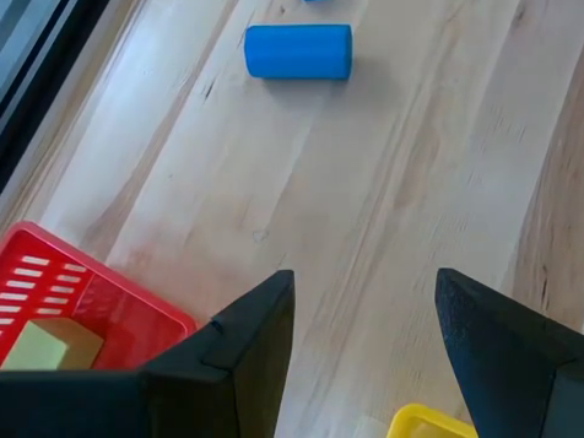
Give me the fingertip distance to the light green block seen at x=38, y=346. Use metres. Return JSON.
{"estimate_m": 0.198}

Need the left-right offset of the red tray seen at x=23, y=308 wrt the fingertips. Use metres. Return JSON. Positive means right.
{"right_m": -0.180}

